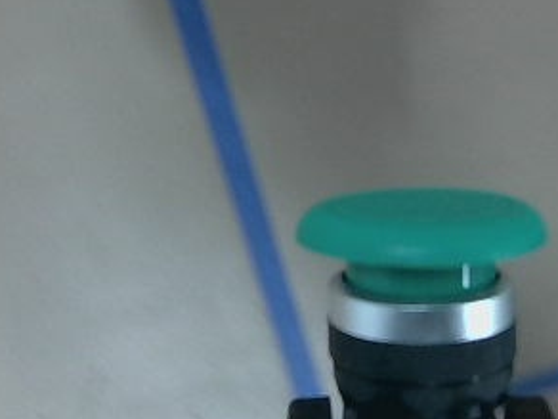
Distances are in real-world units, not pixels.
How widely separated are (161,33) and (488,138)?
11.4cm

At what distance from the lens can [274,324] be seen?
1.035 ft

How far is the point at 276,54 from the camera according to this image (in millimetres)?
284

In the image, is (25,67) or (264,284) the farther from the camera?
(264,284)

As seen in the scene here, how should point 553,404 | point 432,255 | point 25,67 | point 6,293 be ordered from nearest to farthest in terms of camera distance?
point 432,255
point 25,67
point 6,293
point 553,404

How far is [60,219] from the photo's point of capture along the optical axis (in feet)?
0.976

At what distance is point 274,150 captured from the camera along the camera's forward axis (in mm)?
294

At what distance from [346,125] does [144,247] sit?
7.9 cm

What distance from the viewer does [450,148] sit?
0.298 metres

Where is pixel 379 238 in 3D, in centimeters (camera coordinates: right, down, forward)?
(1.6, 0.4, 13.7)

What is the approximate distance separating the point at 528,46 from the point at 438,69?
1.23 inches

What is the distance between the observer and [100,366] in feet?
1.037

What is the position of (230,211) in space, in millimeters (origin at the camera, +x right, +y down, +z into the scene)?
(-16, 0, 301)

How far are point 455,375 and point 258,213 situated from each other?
0.174 meters

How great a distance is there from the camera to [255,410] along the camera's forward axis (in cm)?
32.6

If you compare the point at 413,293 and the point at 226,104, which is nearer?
the point at 413,293

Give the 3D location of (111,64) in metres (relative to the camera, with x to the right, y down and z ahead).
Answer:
(-0.053, -0.046, 0.281)

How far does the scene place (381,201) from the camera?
0.157m

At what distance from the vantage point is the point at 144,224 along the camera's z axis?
30.0cm

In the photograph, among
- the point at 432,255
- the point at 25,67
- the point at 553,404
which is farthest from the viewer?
the point at 553,404

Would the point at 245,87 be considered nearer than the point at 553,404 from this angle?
Yes

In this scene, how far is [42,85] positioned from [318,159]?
9.1 cm

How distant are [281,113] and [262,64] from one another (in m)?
0.018
